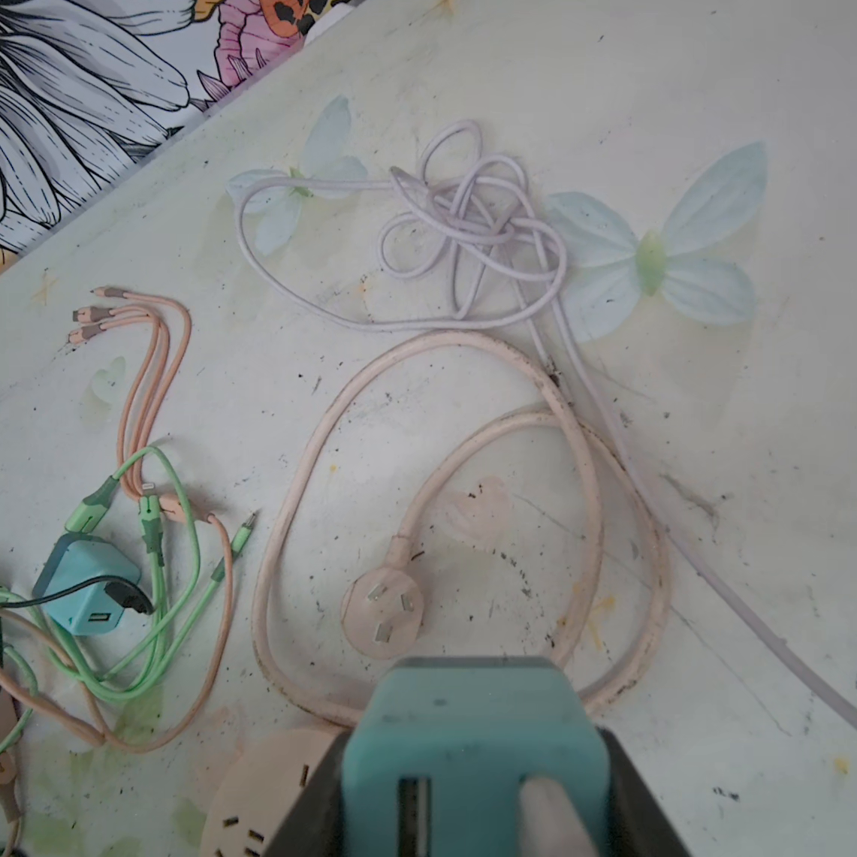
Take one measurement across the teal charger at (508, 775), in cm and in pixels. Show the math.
True span ≈ 4.0 cm
Edge pixels: (341, 775), (610, 775)
Span in the image = 610 − 341 = 269 px
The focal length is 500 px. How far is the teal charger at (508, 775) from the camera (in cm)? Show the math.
Depth = focal length × true span ÷ span in the image = 500 × 4.0 ÷ 269 = 7.4 cm
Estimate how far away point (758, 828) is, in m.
0.176
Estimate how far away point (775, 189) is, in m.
0.228
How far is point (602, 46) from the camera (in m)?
0.279
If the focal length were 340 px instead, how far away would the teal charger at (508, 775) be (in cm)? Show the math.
Depth = focal length × true span ÷ span in the image = 340 × 4.0 ÷ 269 = 5.1 cm
